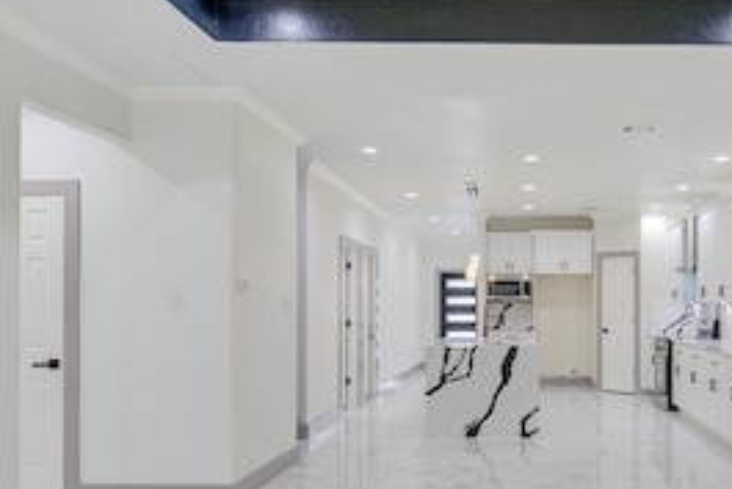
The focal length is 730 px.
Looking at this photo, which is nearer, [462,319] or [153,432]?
[153,432]

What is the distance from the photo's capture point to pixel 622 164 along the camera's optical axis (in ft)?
21.6

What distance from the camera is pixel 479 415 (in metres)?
6.97

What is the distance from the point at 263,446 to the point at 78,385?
1215 millimetres

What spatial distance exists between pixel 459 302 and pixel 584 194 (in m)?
5.45

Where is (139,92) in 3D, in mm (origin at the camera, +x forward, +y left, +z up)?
(4991, 1330, 921)

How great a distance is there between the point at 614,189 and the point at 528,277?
2840 millimetres

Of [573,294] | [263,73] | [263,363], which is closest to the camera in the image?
[263,73]

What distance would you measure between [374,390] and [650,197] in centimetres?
444

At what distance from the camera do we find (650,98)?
14.5 ft

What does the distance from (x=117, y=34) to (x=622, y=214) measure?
24.9ft

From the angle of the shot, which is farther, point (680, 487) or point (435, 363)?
point (435, 363)

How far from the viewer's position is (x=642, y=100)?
4497 millimetres

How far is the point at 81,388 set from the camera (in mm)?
5003

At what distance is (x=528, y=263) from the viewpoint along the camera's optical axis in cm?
1051

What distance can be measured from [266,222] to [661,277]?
20.4 ft

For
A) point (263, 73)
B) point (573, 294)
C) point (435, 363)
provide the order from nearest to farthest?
point (263, 73) → point (435, 363) → point (573, 294)

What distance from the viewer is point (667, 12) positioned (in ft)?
11.6

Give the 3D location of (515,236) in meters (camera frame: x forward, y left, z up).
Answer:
(10.57, -2.26, 0.11)

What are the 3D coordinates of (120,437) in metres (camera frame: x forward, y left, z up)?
(4.92, 1.48, -1.24)

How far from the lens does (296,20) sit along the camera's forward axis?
3.92 m

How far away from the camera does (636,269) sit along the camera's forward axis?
964cm
